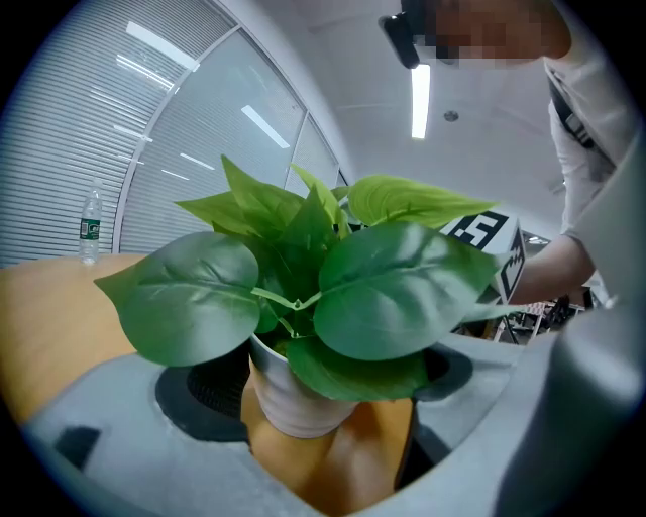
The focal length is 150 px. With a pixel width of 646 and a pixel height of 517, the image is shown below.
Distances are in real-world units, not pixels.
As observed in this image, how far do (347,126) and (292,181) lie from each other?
209.1 centimetres

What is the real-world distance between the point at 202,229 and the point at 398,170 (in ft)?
11.898

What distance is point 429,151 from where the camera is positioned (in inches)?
85.62

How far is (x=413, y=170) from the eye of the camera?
2706 mm

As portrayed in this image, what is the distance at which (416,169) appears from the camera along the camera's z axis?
2645mm

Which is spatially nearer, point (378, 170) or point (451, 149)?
point (451, 149)

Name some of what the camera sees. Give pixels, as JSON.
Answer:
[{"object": "bottle", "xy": [91, 227]}, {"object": "flower pot", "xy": [287, 404]}]

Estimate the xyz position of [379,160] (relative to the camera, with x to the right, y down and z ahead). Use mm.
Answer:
(1192, -2131, 2934)

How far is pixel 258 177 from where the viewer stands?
103.9 cm

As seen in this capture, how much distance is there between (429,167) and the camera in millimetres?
2429

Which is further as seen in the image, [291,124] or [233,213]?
[291,124]

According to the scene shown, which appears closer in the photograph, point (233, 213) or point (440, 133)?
point (233, 213)

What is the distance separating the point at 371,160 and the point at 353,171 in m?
0.494

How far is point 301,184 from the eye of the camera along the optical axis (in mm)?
1548

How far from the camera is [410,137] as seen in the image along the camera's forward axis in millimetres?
2142

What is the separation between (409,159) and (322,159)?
200.3 cm

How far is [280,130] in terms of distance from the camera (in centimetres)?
109.0

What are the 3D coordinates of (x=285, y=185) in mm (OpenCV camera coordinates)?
(-370, -665, 1322)
